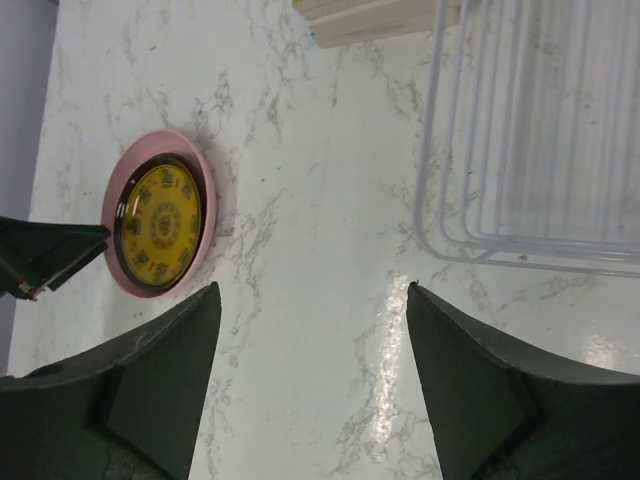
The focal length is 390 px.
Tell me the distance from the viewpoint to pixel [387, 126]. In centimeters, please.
about 33.5 cm

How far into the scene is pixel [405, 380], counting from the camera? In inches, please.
about 12.2 in

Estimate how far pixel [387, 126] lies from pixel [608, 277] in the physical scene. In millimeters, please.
about 196 mm

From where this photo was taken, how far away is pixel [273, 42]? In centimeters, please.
about 40.9 cm

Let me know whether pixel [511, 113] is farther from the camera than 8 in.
yes

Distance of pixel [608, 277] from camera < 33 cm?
yes

